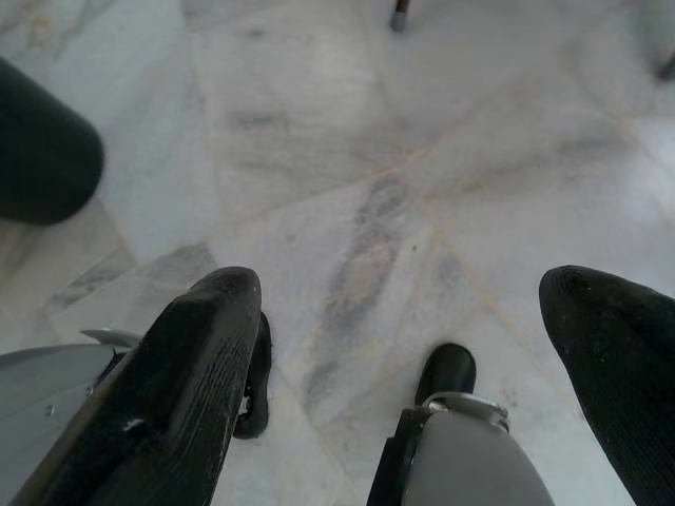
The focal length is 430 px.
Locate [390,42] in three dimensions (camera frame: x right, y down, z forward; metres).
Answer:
(0.092, -0.334, 0.698)

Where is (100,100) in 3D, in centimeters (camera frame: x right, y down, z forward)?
(-45.1, -28.3, 83.0)

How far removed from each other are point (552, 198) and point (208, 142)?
561 mm

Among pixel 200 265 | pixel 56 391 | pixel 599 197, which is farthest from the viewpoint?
pixel 200 265

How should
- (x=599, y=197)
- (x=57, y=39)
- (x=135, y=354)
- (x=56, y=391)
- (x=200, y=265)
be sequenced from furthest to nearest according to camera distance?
(x=57, y=39) > (x=200, y=265) > (x=599, y=197) > (x=56, y=391) > (x=135, y=354)

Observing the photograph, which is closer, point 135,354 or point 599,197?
point 135,354

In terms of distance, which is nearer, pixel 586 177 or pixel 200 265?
pixel 586 177

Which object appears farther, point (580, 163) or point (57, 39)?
point (57, 39)

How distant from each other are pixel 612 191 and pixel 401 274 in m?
0.323

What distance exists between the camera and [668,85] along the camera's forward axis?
608 mm

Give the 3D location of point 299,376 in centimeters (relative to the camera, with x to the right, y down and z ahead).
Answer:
(-5.4, 19.8, 65.4)

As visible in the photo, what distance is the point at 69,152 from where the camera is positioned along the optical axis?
2.465 feet

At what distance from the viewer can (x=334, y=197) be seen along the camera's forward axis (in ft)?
2.241

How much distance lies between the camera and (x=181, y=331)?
6.6 centimetres

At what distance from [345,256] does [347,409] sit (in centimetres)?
22.8

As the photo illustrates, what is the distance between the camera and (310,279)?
67.2 centimetres

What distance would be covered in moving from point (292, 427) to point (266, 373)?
8.9 centimetres

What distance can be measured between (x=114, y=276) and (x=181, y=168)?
0.741 feet

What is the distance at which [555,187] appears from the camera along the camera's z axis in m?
0.622

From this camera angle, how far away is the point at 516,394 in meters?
0.595

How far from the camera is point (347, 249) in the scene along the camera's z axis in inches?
26.27

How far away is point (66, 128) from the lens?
758mm

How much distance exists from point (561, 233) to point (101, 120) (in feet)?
2.724
